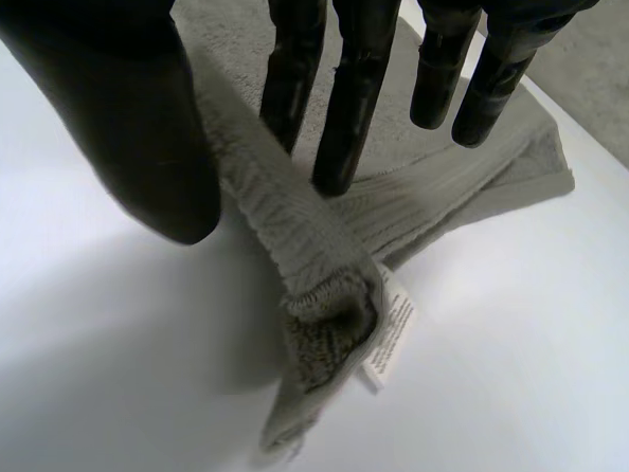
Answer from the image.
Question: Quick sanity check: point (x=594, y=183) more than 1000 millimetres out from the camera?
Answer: no

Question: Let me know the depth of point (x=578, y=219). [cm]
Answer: About 46.5 centimetres from the camera.

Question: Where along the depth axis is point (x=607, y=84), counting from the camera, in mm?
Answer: Somewhere near 575 millimetres.

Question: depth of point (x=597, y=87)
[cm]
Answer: Depth: 58.2 centimetres.

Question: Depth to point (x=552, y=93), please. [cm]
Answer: I'd say 62.1 centimetres.

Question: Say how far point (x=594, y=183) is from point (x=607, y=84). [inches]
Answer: About 6.4 inches, straight-line.

